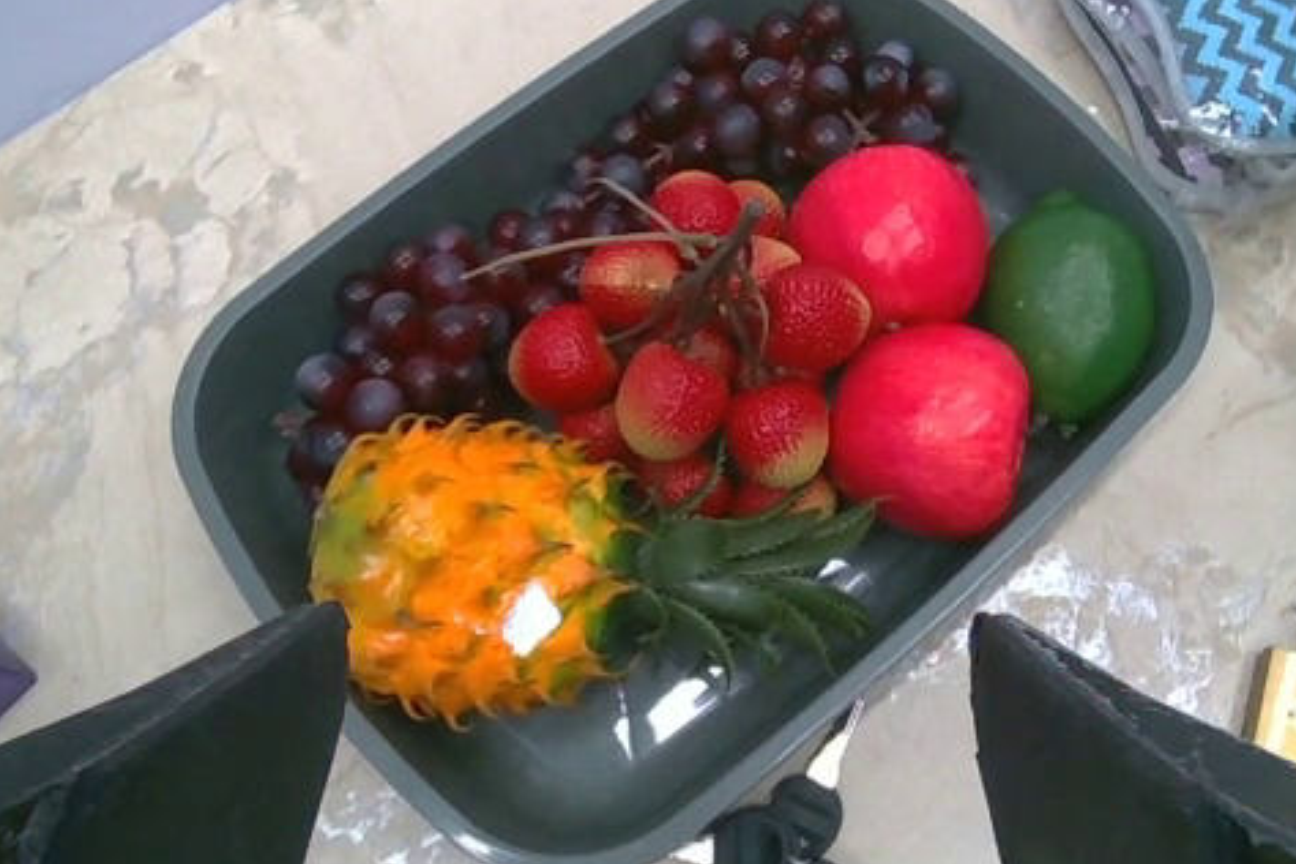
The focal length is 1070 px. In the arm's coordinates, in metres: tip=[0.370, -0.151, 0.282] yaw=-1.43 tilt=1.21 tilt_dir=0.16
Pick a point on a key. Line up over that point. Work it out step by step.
Key: at (807, 797)
Going straight down, the gripper lands at: (703, 777)
Error right in the picture ~ 0.037 m
Error up in the picture ~ -0.003 m
Picture right, in the arm's axes = (cos(yaw), sin(yaw)) = (cos(-1.43), sin(-1.43)) = (0.140, -0.990)
Picture up, in the arm's axes = (-sin(yaw), cos(yaw)) = (0.990, 0.140)
Move = error right * picture right + error up * picture up = 0.037 * (0.140, -0.990) + (-0.003) * (0.990, 0.140) = (0.002, -0.037) m
Target = tip + move = (0.370, -0.151) + (0.002, -0.037) = (0.372, -0.188) m
Distance to move = sqrt(0.002**2 + (-0.037)**2) = 0.037 m
Lined up already (within 0.02 m)? 0.037 >= 0.02, so no
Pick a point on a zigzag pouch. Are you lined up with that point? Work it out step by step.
Zigzag pouch: at (1250, 83)
Going straight down, the gripper lands at: (703, 777)
Error right in the picture ~ 0.222 m
Error up in the picture ~ 0.269 m
Picture right, in the arm's axes = (cos(yaw), sin(yaw)) = (cos(-1.43), sin(-1.43)) = (0.140, -0.990)
Picture up, in the arm's axes = (-sin(yaw), cos(yaw)) = (0.990, 0.140)
Move = error right * picture right + error up * picture up = 0.222 * (0.140, -0.990) + 0.269 * (0.990, 0.140) = (0.297, -0.182) m
Target = tip + move = (0.370, -0.151) + (0.297, -0.182) = (0.667, -0.333) m
Distance to move = sqrt(0.297**2 + (-0.182)**2) = 0.348 m
Lined up (within 0.02 m)? 0.348 >= 0.02, so no
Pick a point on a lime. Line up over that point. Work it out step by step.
Lime: at (1067, 296)
Going straight down, the gripper lands at: (703, 777)
Error right in the picture ~ 0.135 m
Error up in the picture ~ 0.169 m
Picture right, in the arm's axes = (cos(yaw), sin(yaw)) = (cos(-1.43), sin(-1.43)) = (0.140, -0.990)
Picture up, in the arm's axes = (-sin(yaw), cos(yaw)) = (0.990, 0.140)
Move = error right * picture right + error up * picture up = 0.135 * (0.140, -0.990) + 0.169 * (0.990, 0.140) = (0.186, -0.110) m
Target = tip + move = (0.370, -0.151) + (0.186, -0.110) = (0.556, -0.261) m
Distance to move = sqrt(0.186**2 + (-0.110)**2) = 0.216 m
Lined up already (within 0.02 m)? 0.216 >= 0.02, so no
